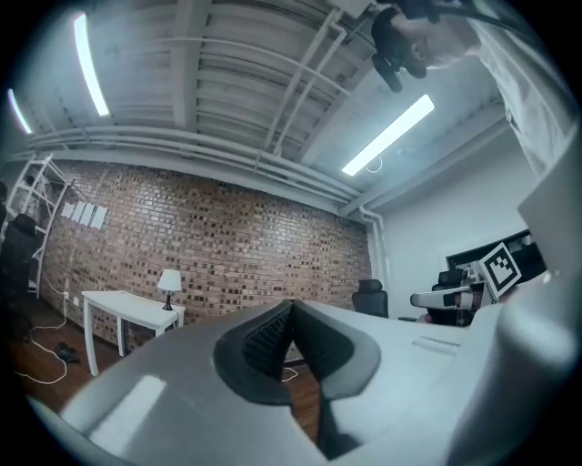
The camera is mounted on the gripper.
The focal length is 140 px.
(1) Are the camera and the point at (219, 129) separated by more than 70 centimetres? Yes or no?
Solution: Yes.
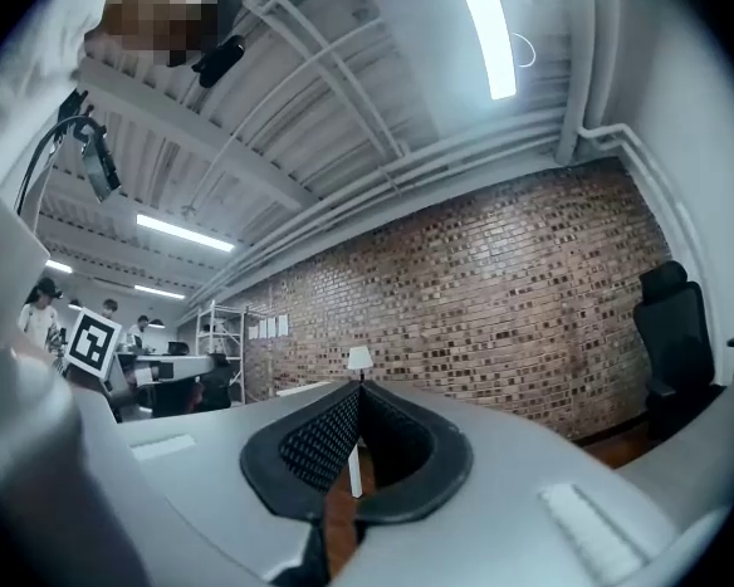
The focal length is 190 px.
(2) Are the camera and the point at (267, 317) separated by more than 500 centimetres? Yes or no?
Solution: No.
